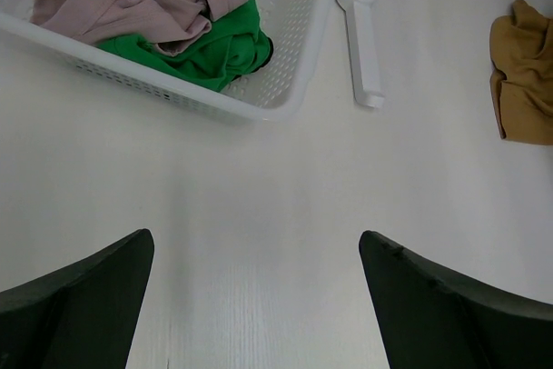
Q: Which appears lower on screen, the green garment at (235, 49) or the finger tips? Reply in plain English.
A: In the picture, the finger tips appear lower than the green garment at (235, 49).
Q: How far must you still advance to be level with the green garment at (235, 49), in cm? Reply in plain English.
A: Measured along the approach axis, the fingertips are short of the green garment at (235, 49) by 24.8 centimeters.
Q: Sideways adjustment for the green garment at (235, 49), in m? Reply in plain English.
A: The side-to-side move that centers the gripper on the green garment at (235, 49) is 0.027 meters left.
